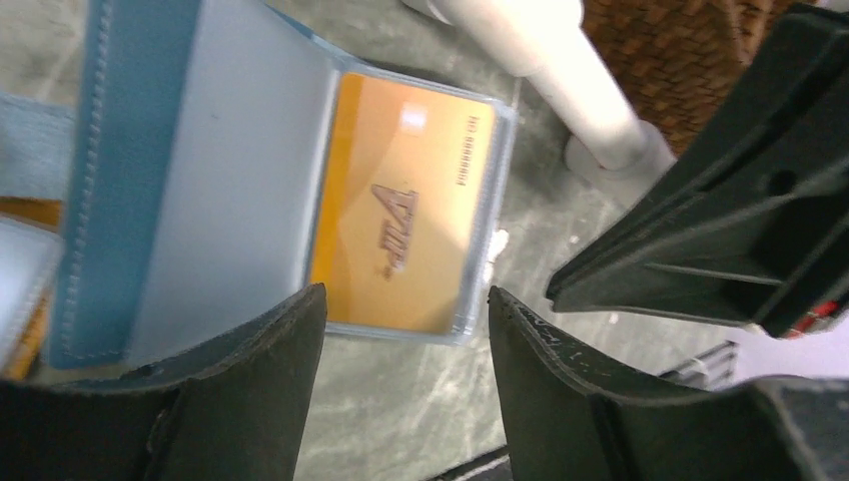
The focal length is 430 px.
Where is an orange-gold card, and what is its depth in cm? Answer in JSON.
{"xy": [410, 137], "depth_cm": 15.2}
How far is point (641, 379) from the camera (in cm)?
7.2
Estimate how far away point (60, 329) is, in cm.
10.5
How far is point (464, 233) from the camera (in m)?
0.159
